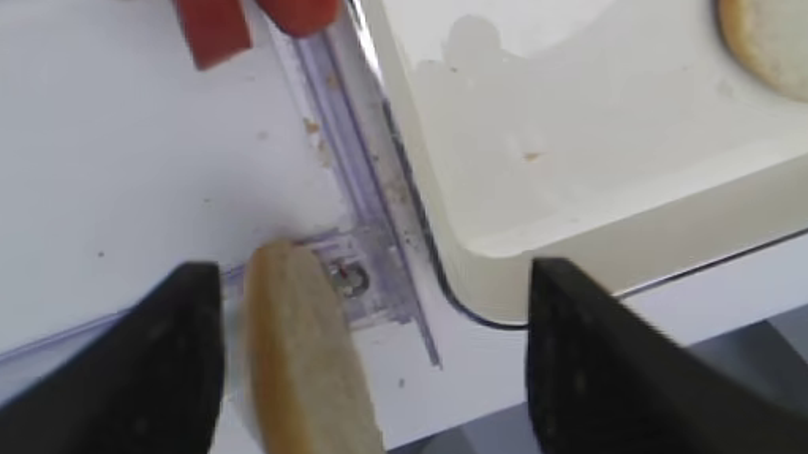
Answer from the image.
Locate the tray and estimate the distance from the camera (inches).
column 528, row 95, 9.3 in

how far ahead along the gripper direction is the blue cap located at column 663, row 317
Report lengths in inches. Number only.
no blue cap visible

